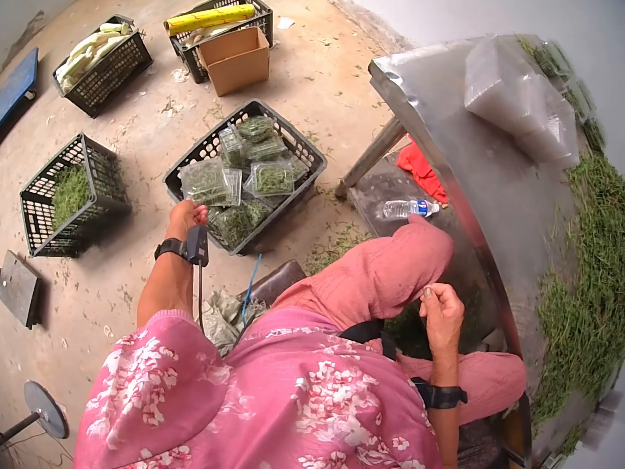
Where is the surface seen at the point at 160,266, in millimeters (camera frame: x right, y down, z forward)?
(-222, 45, 349)

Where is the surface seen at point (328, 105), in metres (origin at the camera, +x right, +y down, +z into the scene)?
(0.082, -0.608, 1.173)

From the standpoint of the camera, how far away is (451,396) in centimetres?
31.6

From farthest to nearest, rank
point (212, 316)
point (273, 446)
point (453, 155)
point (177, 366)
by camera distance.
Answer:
point (212, 316), point (453, 155), point (177, 366), point (273, 446)

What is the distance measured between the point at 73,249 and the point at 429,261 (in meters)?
1.454

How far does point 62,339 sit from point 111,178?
97.8 cm

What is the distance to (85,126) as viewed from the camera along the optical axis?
98.7 centimetres

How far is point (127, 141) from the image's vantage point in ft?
3.389

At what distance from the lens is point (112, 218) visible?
0.972 meters

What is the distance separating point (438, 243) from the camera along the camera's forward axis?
0.488m

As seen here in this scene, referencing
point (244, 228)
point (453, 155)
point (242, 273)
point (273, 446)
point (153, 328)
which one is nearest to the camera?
point (273, 446)

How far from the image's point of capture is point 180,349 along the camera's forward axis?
0.201 meters

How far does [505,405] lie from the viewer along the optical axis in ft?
1.043

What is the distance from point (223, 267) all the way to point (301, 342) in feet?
2.609

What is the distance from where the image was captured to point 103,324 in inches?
38.47

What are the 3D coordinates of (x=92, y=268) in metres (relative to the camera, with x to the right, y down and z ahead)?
(-1.082, 0.153, 0.995)

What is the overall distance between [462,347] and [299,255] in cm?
87.3

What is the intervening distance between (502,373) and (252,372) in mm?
422

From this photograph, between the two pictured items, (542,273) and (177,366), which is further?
(542,273)

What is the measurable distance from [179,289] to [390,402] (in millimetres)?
309

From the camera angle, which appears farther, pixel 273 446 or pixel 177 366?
pixel 177 366

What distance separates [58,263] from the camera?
3.119 feet

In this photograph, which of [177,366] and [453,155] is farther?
[453,155]
